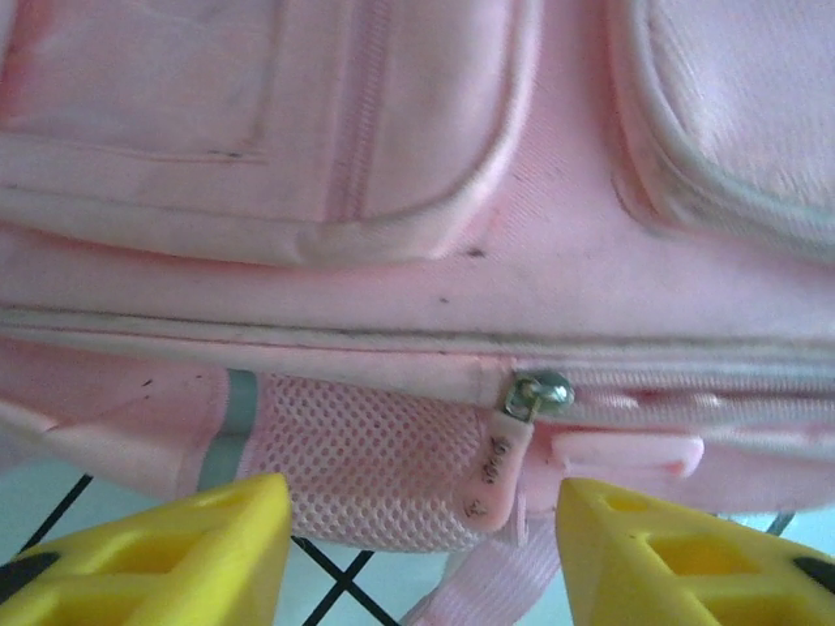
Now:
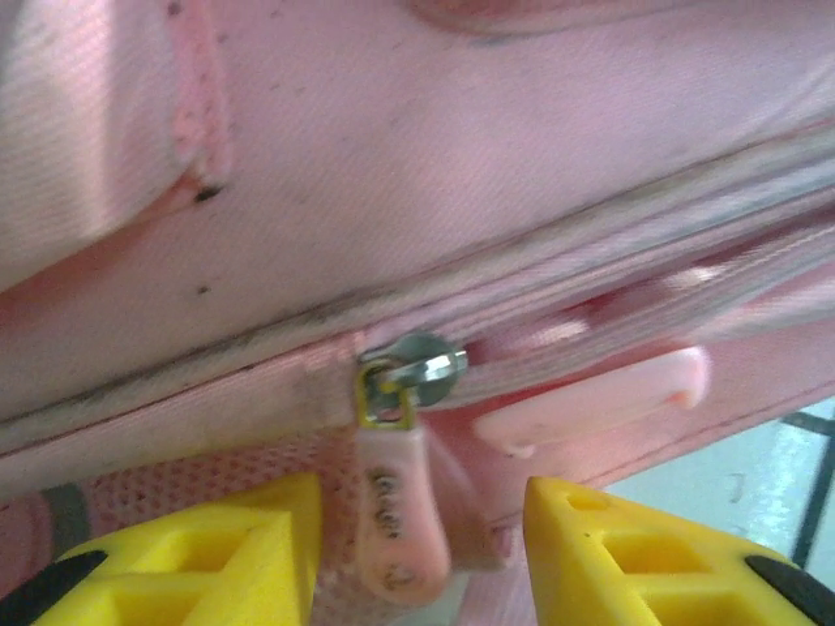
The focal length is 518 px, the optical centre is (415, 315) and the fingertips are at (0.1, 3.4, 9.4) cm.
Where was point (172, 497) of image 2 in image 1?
[325, 413]
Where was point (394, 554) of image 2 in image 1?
[483, 494]
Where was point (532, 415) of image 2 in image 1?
[593, 444]
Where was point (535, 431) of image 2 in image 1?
[591, 454]
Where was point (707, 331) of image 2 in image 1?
[709, 434]
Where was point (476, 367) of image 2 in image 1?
[578, 403]
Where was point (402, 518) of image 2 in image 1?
[500, 473]
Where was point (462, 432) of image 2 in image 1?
[543, 440]
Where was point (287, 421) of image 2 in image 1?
[457, 392]
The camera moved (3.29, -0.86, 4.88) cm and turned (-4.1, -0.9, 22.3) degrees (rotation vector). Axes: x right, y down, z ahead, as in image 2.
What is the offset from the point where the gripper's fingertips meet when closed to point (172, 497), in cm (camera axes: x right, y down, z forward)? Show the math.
In image 1: (325, 413)
Lens distortion: small
Corrected for the turn = (325, 413) rotated by (4.1, 0.9, -22.3) degrees = (370, 401)
Parallax in x = 370 − 172 = 198 px
Pixels from centre = 370 − 415 = -45 px
Depth = (focal length × move right − pixels from centre × move ahead) / parallax = (518 × 3.29 − (-45) × 4.88) / 198 = (1704.22 − (-219.6)) / 198 = 1923.82 / 198 = 9.7 cm
Right of the camera = (x − centre x) × depth / focal length = (172 − 415) × 9.7 / 518 = -4.6 cm
Down from the camera = (y − centre y) × depth / focal length = (497 − 315) × 9.7 / 518 = 3.4 cm
Offset = (right, down, depth) − fingertips = (-4.6, 3.4, 9.7) − (0.1, 3.4, 9.4) = (-4.7, 0.0, 0.3) cm
Between the fingers? maybe
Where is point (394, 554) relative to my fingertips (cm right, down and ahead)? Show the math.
In image 1: (483, 494)
Lens distortion: small
Corrected for the turn = (483, 494) rotated by (4.1, 0.9, -22.3) degrees = (545, 415)
Parallax in x = 545 − 394 = 151 px
Pixels from centre = 545 − 415 = 130 px
Depth = (focal length × move right − pixels from centre × move ahead) / parallax = (518 × 3.29 − 130 × 4.88) / 151 = (1704.22 − 634.4) / 151 = 1069.82 / 151 = 7.1 cm
Right of the camera = (x − centre x) × depth / focal length = (394 − 415) × 7.1 / 518 = -0.3 cm
Down from the camera = (y − centre y) × depth / focal length = (554 − 315) × 7.1 / 518 = 3.3 cm
Offset = (right, down, depth) − fingertips = (-0.3, 3.3, 7.1) − (0.1, 3.4, 9.4) = (-0.4, -0.1, -2.3) cm
Between the fingers? maybe
